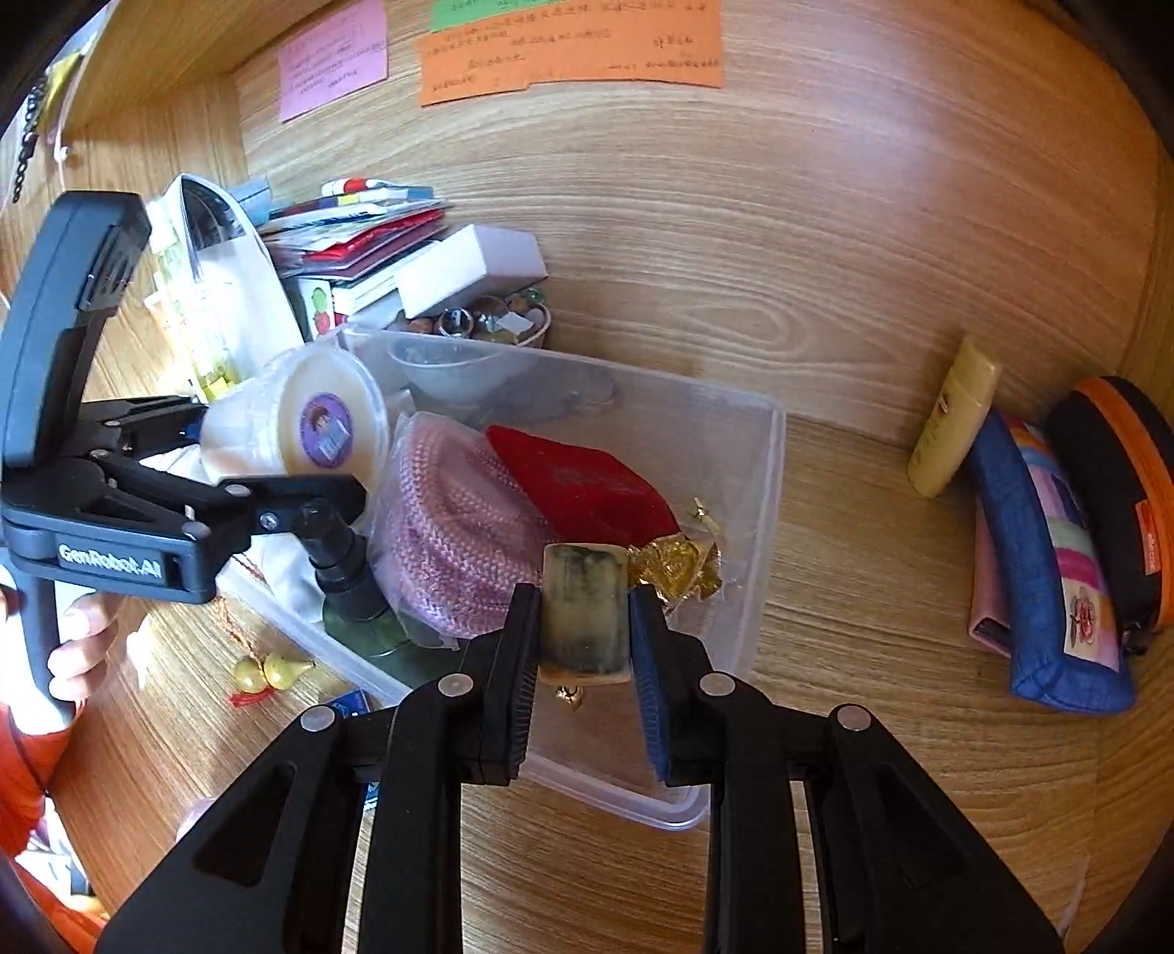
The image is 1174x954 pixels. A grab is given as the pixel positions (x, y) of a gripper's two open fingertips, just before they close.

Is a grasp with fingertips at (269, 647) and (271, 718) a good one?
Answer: Yes

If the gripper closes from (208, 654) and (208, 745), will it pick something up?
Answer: No

